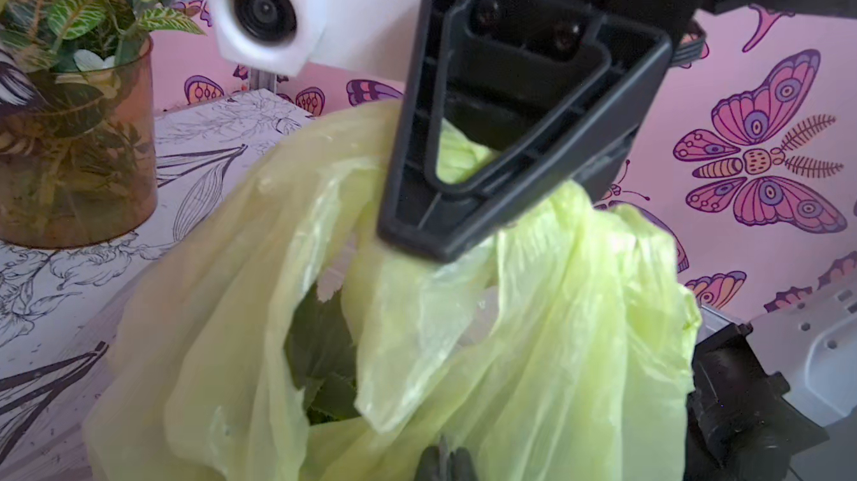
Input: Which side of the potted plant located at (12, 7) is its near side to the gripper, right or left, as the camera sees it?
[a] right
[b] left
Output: a
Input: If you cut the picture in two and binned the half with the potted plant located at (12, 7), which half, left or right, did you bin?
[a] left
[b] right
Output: a
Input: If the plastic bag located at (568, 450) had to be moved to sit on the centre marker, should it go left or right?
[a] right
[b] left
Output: b
